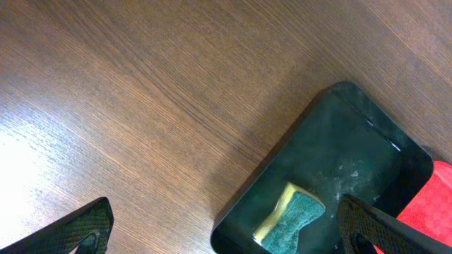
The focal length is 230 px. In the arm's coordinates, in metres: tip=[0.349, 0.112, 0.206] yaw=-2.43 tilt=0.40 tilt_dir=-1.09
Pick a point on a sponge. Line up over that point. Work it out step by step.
Sponge: at (299, 208)
Spot straight below the gripper: (211, 141)
Offset right in the image ≈ 0.113 m
Offset up in the image ≈ -0.086 m
Image right, in the arm's axes = (cos(yaw), sin(yaw)) = (cos(-2.43), sin(-2.43)) = (-0.757, -0.653)
Image up, in the arm's axes = (-sin(yaw), cos(yaw)) = (0.653, -0.757)
Move = offset right × image right + offset up × image up = 0.113 × (-0.757, -0.653) + (-0.086) × (0.653, -0.757) = (-0.142, -0.009) m
Goal = tip + move = (0.349, 0.112) + (-0.142, -0.009) = (0.207, 0.103) m
Distance to move = √((-0.142)² + (-0.009)²) = 0.142 m
Lined up before the move (within 0.02 m)? 0.142 ≥ 0.02, so no
